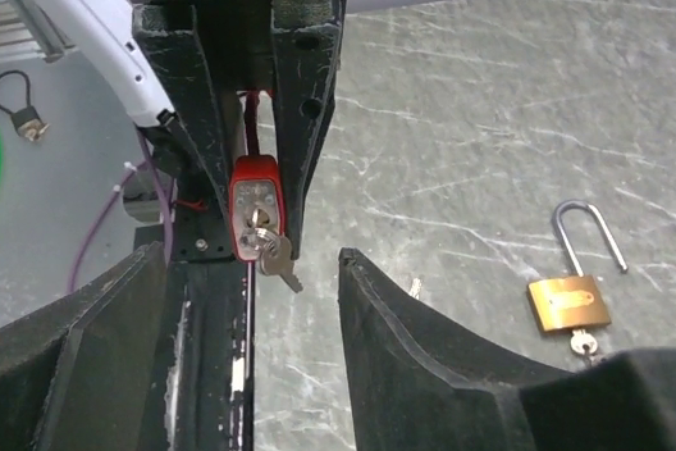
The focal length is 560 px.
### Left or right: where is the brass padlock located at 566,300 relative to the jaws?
Right.

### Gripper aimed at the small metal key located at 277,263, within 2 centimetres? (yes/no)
No.

